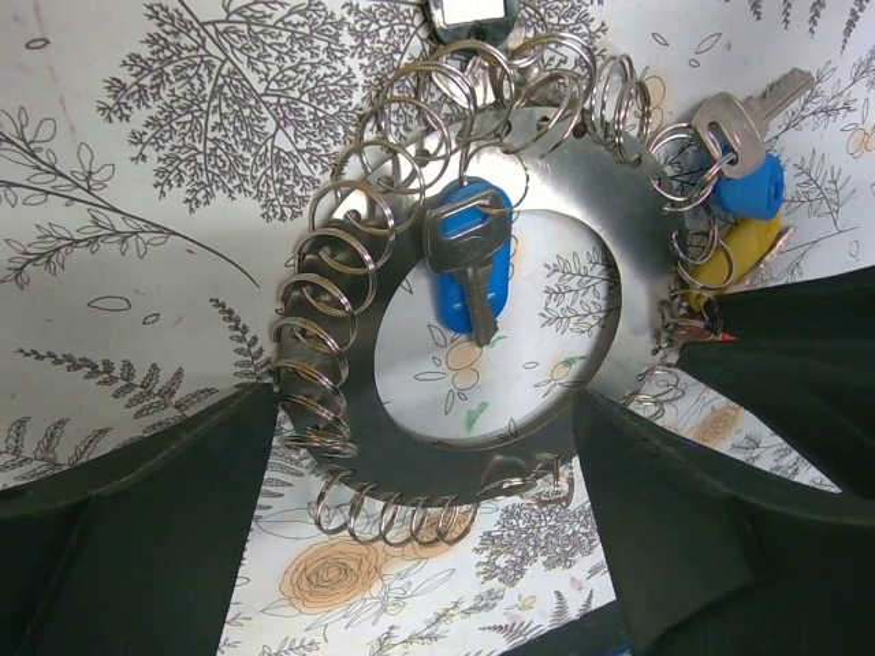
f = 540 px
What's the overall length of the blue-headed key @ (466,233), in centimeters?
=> ~4.6cm
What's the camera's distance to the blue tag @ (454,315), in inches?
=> ~6.3in
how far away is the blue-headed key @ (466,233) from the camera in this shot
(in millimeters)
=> ~142mm
